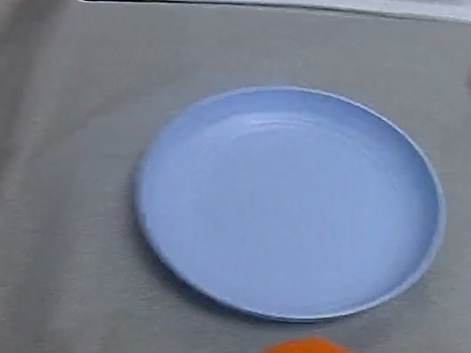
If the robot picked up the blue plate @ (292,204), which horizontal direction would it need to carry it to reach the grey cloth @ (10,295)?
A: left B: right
A: left
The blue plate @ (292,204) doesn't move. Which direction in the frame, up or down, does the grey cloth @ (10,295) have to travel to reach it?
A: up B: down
A: up
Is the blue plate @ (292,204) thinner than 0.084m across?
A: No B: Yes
A: No
